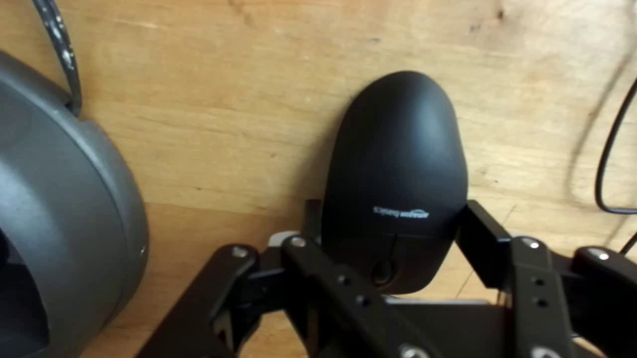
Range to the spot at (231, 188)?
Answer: Depth: 6.9 inches.
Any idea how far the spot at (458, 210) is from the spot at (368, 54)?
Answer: It comes to 2.9 inches.
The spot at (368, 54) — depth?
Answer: I'd say 6.0 inches.
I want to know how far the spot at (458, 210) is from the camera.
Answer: About 5.9 inches.
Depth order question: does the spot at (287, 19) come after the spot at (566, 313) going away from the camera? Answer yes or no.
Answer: yes
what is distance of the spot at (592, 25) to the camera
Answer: About 5.8 inches from the camera.
